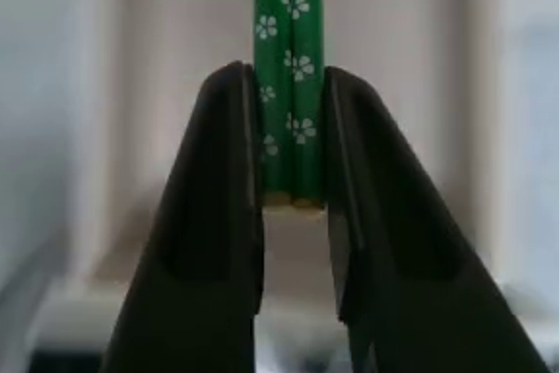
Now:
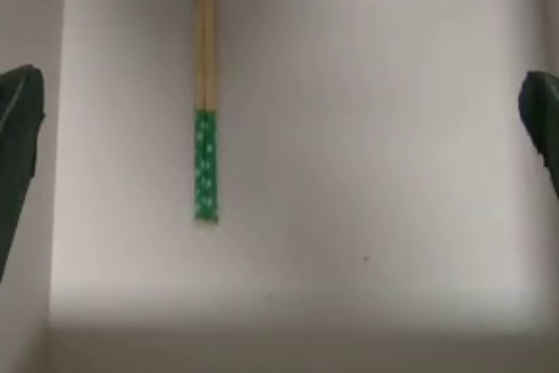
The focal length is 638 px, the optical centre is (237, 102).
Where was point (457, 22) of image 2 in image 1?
[390, 10]
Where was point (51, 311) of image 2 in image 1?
[140, 186]
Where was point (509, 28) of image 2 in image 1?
[423, 14]
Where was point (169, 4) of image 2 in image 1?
out of view
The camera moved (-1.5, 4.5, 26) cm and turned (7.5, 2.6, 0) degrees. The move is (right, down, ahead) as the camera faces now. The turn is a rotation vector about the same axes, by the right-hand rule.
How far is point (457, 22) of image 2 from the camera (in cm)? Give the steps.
Same point in image 1: (390, 10)
Lens distortion: small
Corrected for the turn = (390, 10) rotated by (-7.5, -2.6, 0) degrees = (358, 95)
Disparity in x = 358 - 457 = -99 px
Pixels from centre = 358 - 237 = 121 px
Depth = (focal length · move right - pixels from centre · move ahead) / disparity = (638 · (-1.5) - 121 · 26) / (-99) = (-957 - 3146) / (-99) = -4103 / (-99) = 41.4 cm
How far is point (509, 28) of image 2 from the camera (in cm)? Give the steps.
Same point in image 1: (423, 14)
Lens distortion: small
Corrected for the turn = (423, 14) rotated by (-7.5, -2.6, 0) degrees = (390, 99)
Disparity in x = 390 - 509 = -119 px
Pixels from centre = 390 - 237 = 153 px
Depth = (focal length · move right - pixels from centre · move ahead) / disparity = (638 · (-1.5) - 153 · 26) / (-119) = (-957 - 3978) / (-119) = -4935 / (-119) = 41.5 cm
